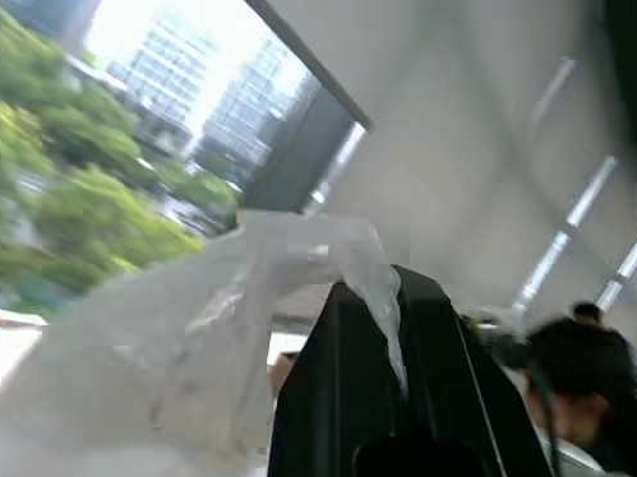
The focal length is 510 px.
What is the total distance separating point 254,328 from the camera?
10.5 centimetres

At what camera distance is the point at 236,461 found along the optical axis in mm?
116

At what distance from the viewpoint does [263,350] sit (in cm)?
10.4

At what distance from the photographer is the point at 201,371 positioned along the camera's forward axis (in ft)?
0.364

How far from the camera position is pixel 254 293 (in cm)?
10.4

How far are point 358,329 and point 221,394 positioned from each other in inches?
2.05

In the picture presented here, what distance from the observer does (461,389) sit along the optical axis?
64 millimetres

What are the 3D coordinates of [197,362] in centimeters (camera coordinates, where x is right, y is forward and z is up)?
(-2.7, 11.1, -2.8)

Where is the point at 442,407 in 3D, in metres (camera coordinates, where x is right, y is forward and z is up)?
(0.015, 0.061, -0.021)

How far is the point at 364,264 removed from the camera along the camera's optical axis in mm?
86

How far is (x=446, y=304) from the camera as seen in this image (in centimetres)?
7.5

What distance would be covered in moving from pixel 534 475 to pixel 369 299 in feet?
0.105
